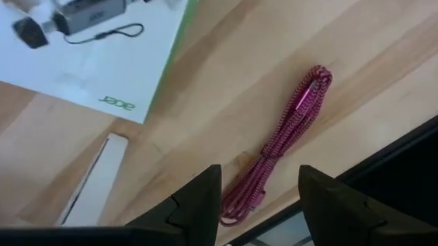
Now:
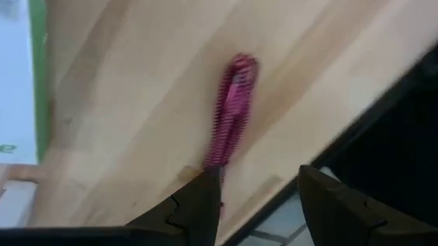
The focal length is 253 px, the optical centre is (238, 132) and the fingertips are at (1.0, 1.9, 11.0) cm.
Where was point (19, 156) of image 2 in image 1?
[133, 114]
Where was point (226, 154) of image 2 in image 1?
[284, 147]
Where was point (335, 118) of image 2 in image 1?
[369, 142]
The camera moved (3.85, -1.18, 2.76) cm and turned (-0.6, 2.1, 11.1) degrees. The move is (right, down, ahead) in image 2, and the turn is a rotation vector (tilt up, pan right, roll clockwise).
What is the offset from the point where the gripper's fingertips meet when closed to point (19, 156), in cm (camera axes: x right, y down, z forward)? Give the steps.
Match in image 1: (133, 114)
Lens distortion: small
Corrected for the turn = (133, 114) rotated by (0.6, -2.1, -11.1) degrees = (120, 133)
Disparity in x = 120 - 19 = 101 px
Pixels from centre = 120 - 238 = -118 px
Depth = (focal length · move right - pixels from centre · move ahead) / disparity = (253 · 3.85 - (-118) · 2.76) / 101 = (974.05 - (-325.68)) / 101 = 1299.73 / 101 = 12.9 cm
Right of the camera ≈ -11.4 cm
Down from the camera ≈ 1.3 cm
From the fingertips = (right, down, depth) - fingertips = (-11.4, 1.3, 12.9) - (1.0, 1.9, 11.0) = (-12.4, -0.6, 1.9) cm
Between the fingers? no
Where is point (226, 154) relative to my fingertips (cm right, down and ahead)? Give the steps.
Match in image 1: (284, 147)
Lens distortion: small
Corrected for the turn = (284, 147) rotated by (0.6, -2.1, -11.1) degrees = (276, 136)
Disparity in x = 276 - 226 = 50 px
Pixels from centre = 276 - 238 = 38 px
Depth = (focal length · move right - pixels from centre · move ahead) / disparity = (253 · 3.85 - 38 · 2.76) / 50 = (974.05 - 104.88) / 50 = 869.17 / 50 = 17.4 cm
Right of the camera = (x - centre x) · depth / focal length = (226 - 238) · 17.4 / 253 = -0.8 cm
Down from the camera = (y - centre y) · depth / focal length = (154 - 132) · 17.4 / 253 = 1.5 cm
From the fingertips = (right, down, depth) - fingertips = (-0.8, 1.5, 17.4) - (1.0, 1.9, 11.0) = (-1.8, -0.4, 6.4) cm
Between the fingers? no
